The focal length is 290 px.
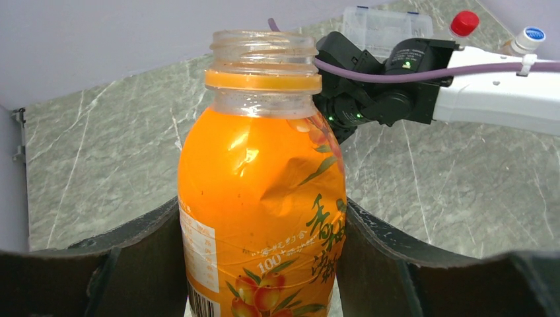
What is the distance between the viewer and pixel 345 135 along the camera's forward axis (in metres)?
0.464

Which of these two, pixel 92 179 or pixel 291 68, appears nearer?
pixel 291 68

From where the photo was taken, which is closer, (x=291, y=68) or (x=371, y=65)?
(x=291, y=68)

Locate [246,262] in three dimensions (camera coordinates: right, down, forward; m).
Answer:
(-0.010, 0.033, 0.091)

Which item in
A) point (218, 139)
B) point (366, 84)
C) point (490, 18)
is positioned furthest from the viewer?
point (490, 18)

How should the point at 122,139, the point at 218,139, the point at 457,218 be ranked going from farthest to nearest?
the point at 122,139 > the point at 457,218 > the point at 218,139

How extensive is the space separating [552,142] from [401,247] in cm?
70.7

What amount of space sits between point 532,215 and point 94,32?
863mm

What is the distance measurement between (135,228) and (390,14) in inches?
29.34

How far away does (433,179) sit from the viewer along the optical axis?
0.532 m

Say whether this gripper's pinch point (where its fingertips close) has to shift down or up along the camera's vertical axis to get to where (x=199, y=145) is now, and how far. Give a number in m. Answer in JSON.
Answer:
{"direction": "up", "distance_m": 0.022}

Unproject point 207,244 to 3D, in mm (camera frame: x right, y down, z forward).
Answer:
(-20, 23, 78)

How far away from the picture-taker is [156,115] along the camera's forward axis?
1.912ft

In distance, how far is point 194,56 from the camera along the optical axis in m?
0.650

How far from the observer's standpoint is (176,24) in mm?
571

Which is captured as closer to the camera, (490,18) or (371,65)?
(371,65)

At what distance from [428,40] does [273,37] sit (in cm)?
27.7

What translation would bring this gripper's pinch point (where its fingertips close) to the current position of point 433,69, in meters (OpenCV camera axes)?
(0.162, -0.109, 0.137)

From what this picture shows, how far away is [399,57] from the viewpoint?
302mm

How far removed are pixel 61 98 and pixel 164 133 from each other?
0.813ft

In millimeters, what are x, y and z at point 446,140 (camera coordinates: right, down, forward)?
(334, -39, 567)

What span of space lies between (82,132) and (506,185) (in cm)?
82.7

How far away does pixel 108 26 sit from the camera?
521mm

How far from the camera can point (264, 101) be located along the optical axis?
94 millimetres

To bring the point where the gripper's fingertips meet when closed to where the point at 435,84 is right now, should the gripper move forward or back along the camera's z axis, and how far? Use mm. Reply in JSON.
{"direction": "forward", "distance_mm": 123}

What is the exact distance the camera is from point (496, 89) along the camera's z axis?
10.04 inches

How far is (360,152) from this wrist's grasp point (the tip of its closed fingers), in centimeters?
43.7
